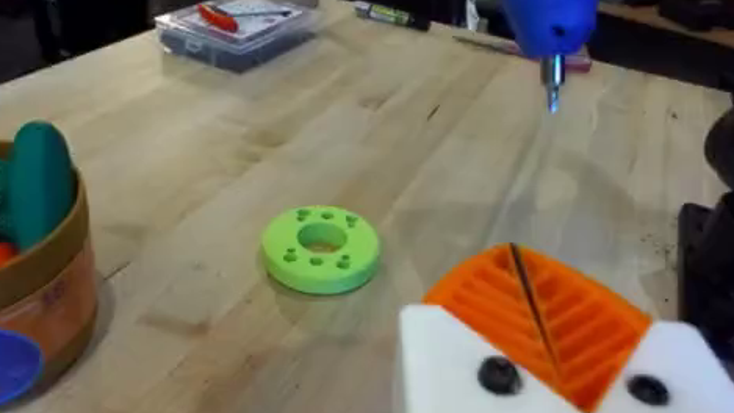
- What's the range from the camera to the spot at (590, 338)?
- The spot at (590, 338) lies at roughly 12.7 centimeters from the camera.
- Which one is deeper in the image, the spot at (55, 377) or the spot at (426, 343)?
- Ranking the spot at (426, 343) and the spot at (55, 377) by depth, the farther comes out as the spot at (55, 377).
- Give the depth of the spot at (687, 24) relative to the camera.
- The z-distance from the camera to the spot at (687, 24) is 181.9 centimeters.
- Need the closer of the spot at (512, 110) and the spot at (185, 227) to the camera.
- Between the spot at (185, 227) and the spot at (512, 110), the nearer to the camera turns out to be the spot at (185, 227).
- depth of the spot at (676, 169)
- The spot at (676, 169) lies at roughly 63.1 centimeters from the camera.
